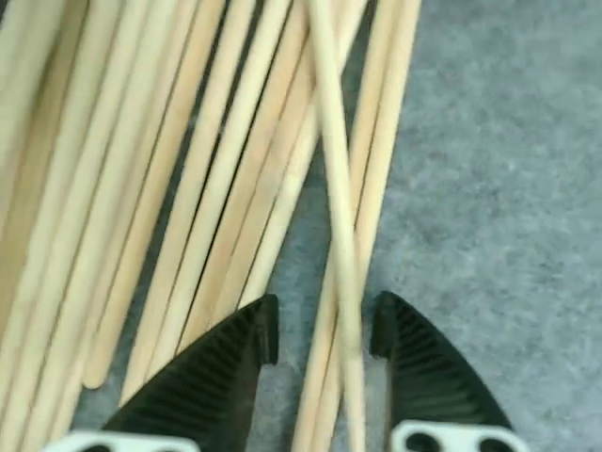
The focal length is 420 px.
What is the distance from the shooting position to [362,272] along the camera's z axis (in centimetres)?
12.2

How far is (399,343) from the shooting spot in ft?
0.332

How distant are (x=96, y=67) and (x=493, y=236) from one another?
0.119 metres

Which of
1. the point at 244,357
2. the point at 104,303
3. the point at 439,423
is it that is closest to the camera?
the point at 439,423

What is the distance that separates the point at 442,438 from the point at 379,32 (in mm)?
97

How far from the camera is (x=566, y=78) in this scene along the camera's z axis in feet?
0.400

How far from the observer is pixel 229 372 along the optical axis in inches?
3.69

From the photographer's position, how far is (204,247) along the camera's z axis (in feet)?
0.394

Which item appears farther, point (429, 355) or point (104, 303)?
point (104, 303)

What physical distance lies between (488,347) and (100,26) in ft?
0.467

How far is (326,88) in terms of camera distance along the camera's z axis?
11.0 centimetres

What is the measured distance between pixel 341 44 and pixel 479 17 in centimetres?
3.9

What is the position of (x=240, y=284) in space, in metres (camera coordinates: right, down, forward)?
(-0.021, 0.017, 0.122)

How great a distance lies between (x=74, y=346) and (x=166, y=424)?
0.188ft

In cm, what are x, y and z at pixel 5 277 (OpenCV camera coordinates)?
(-8.4, 1.4, 11.7)

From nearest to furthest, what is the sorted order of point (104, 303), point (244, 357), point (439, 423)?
point (439, 423)
point (244, 357)
point (104, 303)

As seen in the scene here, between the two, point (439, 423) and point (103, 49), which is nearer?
point (439, 423)

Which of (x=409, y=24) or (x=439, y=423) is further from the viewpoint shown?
(x=409, y=24)

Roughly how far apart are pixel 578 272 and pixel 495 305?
0.092ft

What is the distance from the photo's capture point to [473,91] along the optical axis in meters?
0.120

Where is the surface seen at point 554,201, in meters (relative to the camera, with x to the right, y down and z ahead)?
(0.072, -0.007, 0.127)

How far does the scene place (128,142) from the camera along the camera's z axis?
112 millimetres

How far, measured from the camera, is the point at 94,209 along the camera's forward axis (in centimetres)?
11.5
